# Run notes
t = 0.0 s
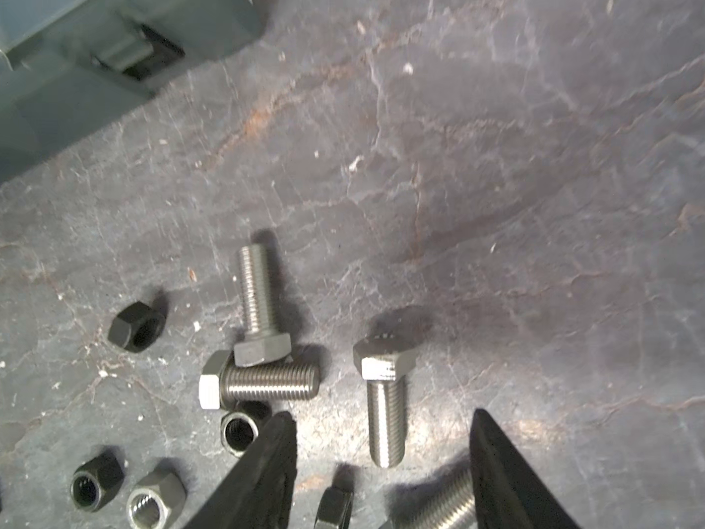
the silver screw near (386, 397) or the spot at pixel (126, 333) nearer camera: silver screw near (386, 397)
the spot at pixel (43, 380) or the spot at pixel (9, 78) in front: spot at pixel (9, 78)
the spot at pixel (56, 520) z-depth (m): 0.215
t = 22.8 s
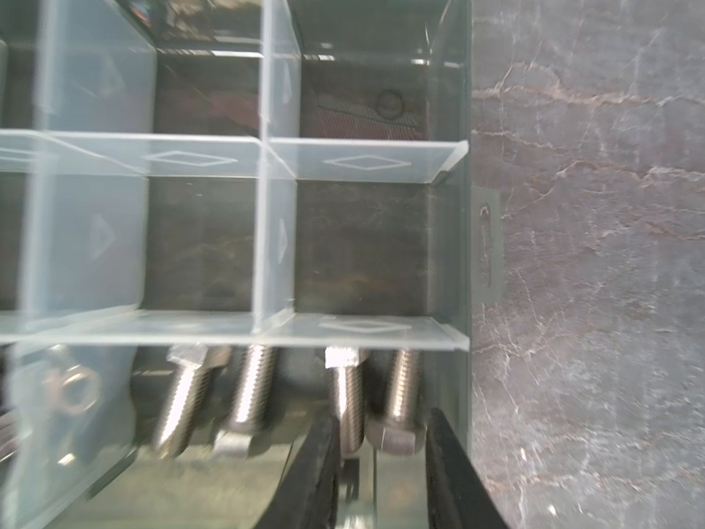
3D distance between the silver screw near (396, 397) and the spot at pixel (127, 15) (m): 0.198
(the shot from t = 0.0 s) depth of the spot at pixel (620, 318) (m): 0.130
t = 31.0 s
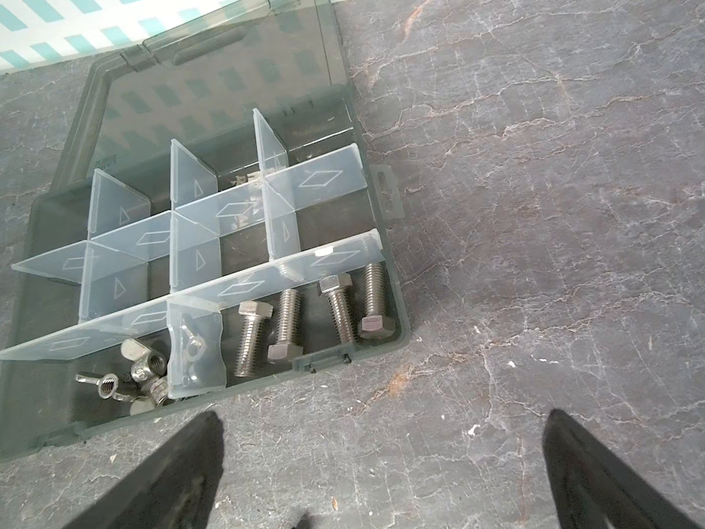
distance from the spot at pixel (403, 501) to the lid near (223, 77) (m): 0.407
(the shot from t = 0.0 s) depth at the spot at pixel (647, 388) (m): 0.129
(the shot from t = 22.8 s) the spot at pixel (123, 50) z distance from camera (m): 0.151
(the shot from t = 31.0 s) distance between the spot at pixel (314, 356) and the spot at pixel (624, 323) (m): 0.201
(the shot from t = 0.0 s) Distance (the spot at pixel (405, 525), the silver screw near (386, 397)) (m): 0.053
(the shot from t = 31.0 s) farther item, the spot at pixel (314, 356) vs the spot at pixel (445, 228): spot at pixel (445, 228)
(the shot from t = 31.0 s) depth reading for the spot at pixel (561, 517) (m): 0.090
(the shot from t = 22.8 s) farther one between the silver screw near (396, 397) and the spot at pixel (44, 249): silver screw near (396, 397)
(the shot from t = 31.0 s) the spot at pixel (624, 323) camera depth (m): 0.205
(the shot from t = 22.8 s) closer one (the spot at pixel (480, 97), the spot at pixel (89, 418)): spot at pixel (89, 418)
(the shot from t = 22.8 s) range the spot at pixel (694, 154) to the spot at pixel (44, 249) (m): 0.300
